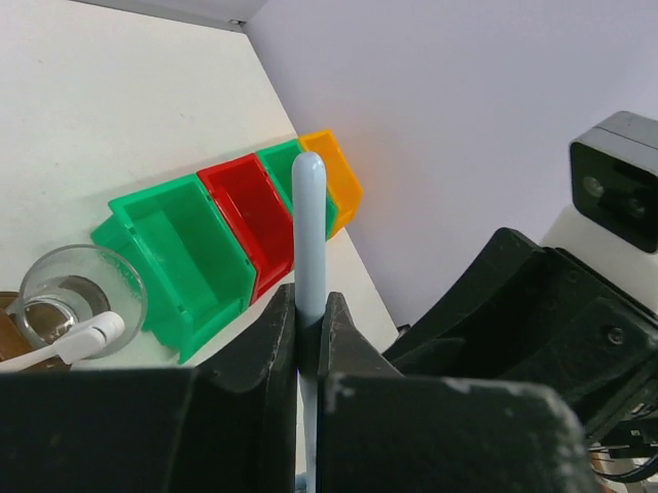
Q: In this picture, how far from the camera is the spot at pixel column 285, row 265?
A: About 59.7 centimetres
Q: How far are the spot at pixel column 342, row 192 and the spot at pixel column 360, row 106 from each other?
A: About 17.2 centimetres
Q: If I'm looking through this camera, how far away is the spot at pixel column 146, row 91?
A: About 56.1 centimetres
